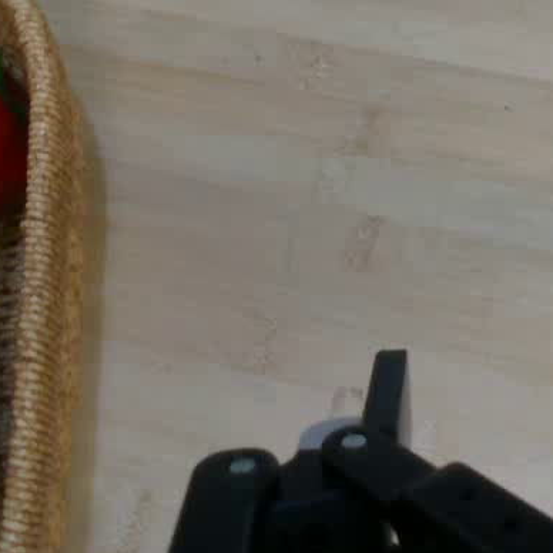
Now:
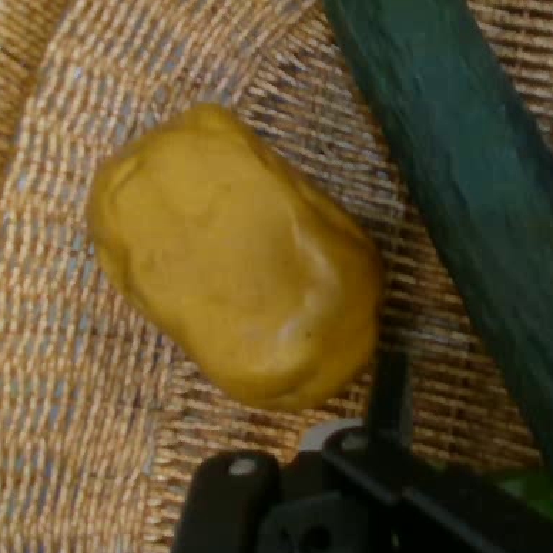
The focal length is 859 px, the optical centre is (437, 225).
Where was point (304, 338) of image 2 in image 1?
out of view
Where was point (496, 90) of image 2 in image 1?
out of view
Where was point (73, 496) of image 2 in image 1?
out of view
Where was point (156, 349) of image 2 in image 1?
out of view
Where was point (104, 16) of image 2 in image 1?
out of view
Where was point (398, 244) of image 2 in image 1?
out of view
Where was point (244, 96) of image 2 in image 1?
out of view
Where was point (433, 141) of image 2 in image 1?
out of view
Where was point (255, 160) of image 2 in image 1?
out of view
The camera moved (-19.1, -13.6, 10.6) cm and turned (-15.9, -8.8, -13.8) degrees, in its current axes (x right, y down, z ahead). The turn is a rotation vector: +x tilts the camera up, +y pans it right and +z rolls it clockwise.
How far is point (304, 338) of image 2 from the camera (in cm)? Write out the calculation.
Match in image 1: out of view, so can't triangulate
Estimated depth: about 21.7 cm
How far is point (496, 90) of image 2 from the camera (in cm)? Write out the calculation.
Match in image 1: out of view, so can't triangulate
Estimated depth: about 22.3 cm
